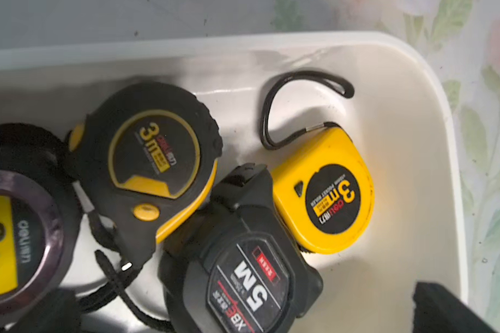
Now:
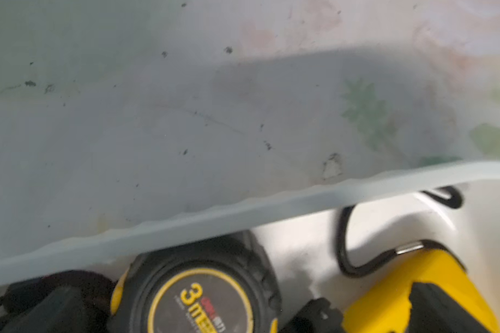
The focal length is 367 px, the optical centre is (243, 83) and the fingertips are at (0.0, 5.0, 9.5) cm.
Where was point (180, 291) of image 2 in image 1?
[139, 128]
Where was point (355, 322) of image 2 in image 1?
[275, 172]
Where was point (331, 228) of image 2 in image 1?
[257, 111]
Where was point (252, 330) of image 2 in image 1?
[198, 164]
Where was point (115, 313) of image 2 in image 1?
[76, 147]
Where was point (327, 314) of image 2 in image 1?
[254, 166]
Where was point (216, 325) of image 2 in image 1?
[169, 159]
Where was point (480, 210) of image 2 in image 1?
[364, 90]
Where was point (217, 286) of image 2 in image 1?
[172, 127]
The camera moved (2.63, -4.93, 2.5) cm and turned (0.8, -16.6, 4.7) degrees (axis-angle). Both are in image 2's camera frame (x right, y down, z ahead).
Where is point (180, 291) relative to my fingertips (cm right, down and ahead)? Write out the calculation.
Match in image 1: (139, 128)
Lens distortion: small
With the camera's turn undone = (139, 128) rotated by (-0.8, 16.6, -4.7) degrees = (252, 135)
Disparity in y = 135 - 291 = -156 px
Pixels from centre = 135 - 83 = 52 px
Depth = (focal length * move down - pixels from centre * move ahead) / disparity = (367 * (-4.93) - 52 * 2.5) / (-156) = (-1809.31 - 130) / (-156) = -1939.31 / (-156) = 12.4 cm
Right of the camera: about -2.1 cm
Down from the camera: about 6.5 cm
Offset = (right, down, depth) - fingertips = (-2.1, 6.5, 12.4) - (0.0, 5.0, 9.5) = (-2.1, 1.5, 2.9) cm
Would closing now pinch that exact spot? no
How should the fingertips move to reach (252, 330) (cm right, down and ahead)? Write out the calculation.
Match in image 1: (198, 164)
Lens distortion: small
With the camera's turn undone = (198, 164) rotated by (-0.8, 16.6, -4.7) degrees = (312, 169)
Disparity in y = 169 - 330 = -161 px
Pixels from centre = 169 - 83 = 86 px
Depth = (focal length * move down - pixels from centre * move ahead) / disparity = (367 * (-4.93) - 86 * 2.5) / (-161) = (-1809.31 - 215) / (-161) = -2024.31 / (-161) = 12.6 cm
Right of the camera: about 0.3 cm
Down from the camera: about 8.0 cm
Offset = (right, down, depth) - fingertips = (0.3, 8.0, 12.6) - (0.0, 5.0, 9.5) = (0.3, 3.0, 3.1) cm
Would closing now pinch that exact spot? no
